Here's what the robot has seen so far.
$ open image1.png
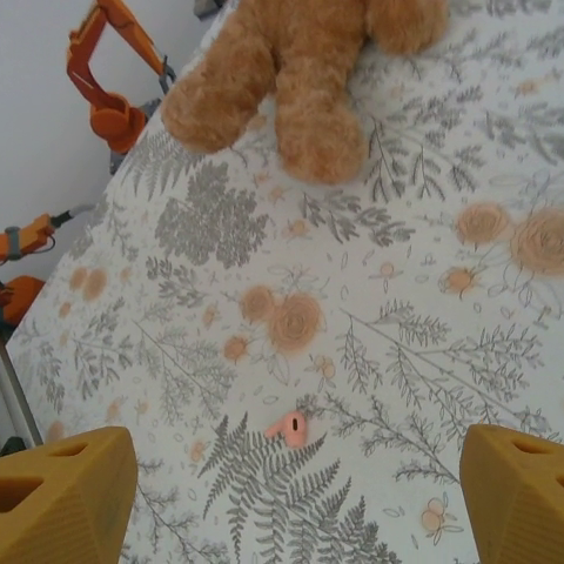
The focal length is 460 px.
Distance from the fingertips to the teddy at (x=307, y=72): 30.6 cm.
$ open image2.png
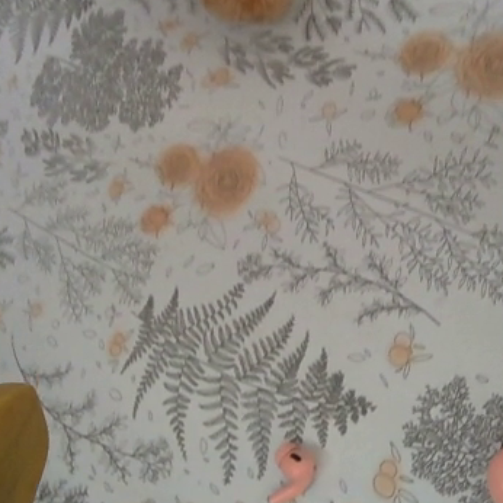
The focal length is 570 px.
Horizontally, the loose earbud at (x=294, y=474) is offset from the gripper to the left.
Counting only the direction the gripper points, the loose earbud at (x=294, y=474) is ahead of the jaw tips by 12.0 cm.
